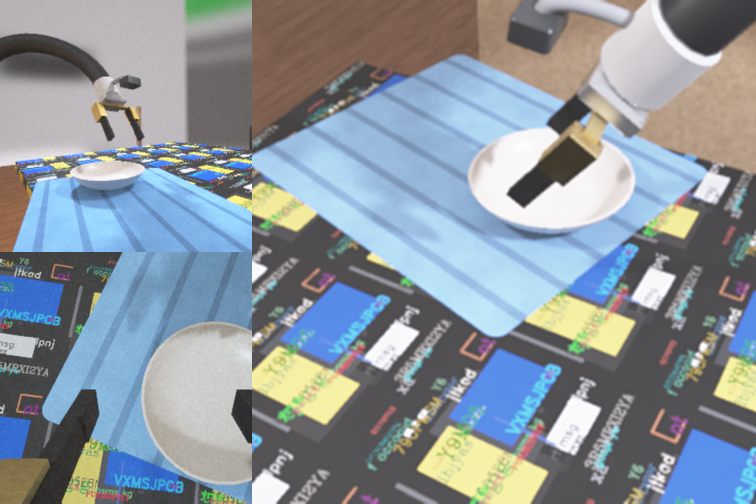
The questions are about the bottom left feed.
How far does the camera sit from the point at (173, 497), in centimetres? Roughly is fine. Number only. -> 22
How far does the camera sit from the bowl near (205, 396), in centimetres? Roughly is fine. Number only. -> 24
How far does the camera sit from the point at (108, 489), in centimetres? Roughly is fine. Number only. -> 23
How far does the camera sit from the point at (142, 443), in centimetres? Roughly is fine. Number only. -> 24
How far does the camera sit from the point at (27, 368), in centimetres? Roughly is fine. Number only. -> 26
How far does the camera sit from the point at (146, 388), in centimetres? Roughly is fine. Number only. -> 21
